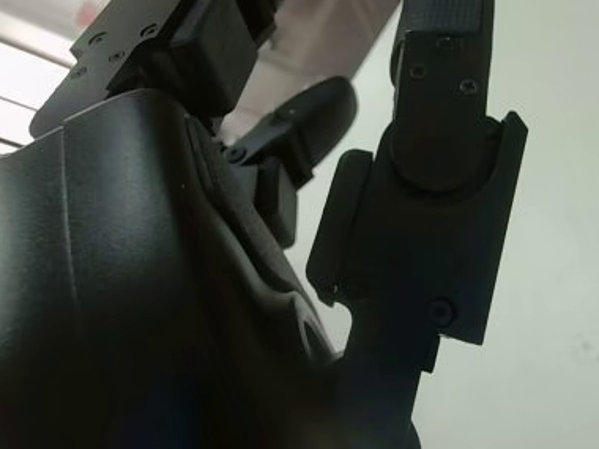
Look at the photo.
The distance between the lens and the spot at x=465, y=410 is 27.7cm.
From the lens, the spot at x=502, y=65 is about 33.9cm away.
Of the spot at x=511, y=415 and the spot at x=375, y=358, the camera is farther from the spot at x=511, y=415.
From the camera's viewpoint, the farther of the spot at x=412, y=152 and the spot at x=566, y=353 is the spot at x=566, y=353.
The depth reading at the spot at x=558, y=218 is 26.0cm.
